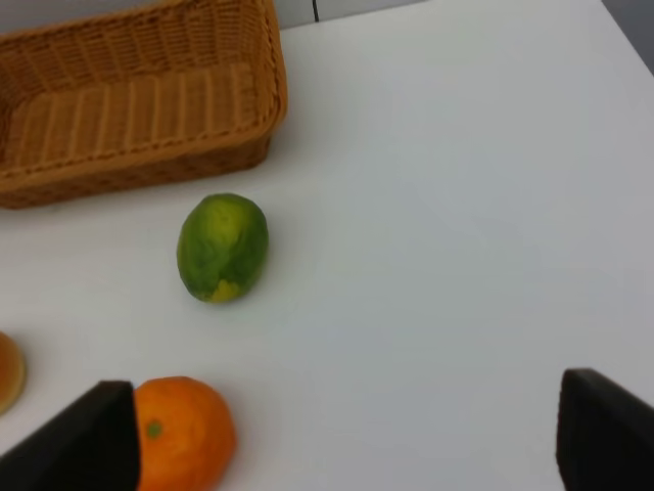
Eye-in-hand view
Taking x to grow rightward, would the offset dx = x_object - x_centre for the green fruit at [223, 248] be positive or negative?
Negative
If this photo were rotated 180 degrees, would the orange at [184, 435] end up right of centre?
Yes
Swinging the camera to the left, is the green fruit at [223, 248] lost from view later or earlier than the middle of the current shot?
Later
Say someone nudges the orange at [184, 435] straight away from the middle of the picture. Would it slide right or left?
Left
